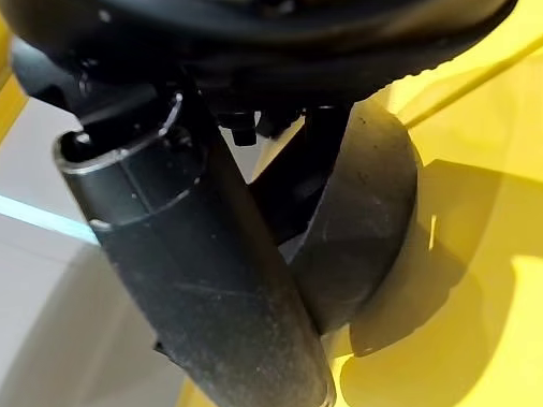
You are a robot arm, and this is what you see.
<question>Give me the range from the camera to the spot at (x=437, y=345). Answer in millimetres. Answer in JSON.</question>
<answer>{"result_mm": 98}</answer>
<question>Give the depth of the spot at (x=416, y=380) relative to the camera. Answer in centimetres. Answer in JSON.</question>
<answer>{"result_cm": 10.0}</answer>
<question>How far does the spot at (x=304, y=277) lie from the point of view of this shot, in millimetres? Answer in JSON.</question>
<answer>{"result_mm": 101}</answer>
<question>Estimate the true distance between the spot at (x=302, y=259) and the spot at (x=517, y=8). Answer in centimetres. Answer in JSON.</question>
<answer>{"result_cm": 11.0}</answer>
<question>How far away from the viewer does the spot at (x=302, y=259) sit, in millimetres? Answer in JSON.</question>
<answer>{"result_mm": 100}</answer>
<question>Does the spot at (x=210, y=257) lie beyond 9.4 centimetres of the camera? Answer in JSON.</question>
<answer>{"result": false}</answer>
